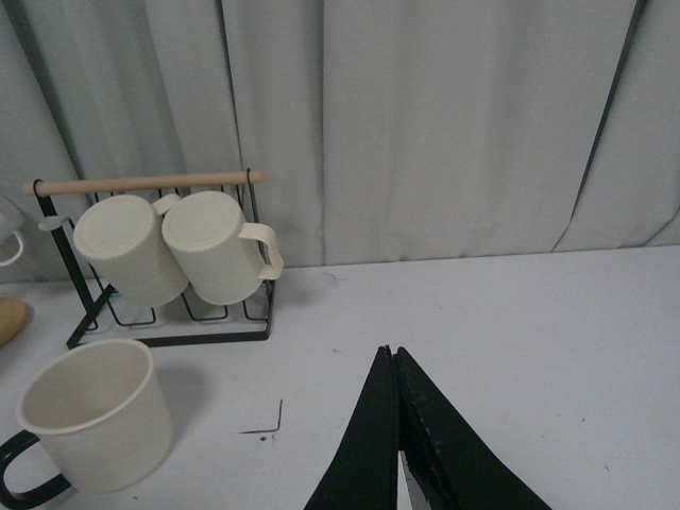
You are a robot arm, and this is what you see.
Input: depth of the surface at x=0, y=411
Output: Around 16 in.
Input: distance from camera to the surface at x=436, y=421?
Output: Around 3 in.
Input: From this vantage point, how far off is the surface at x=481, y=327?
Output: Around 19 in.
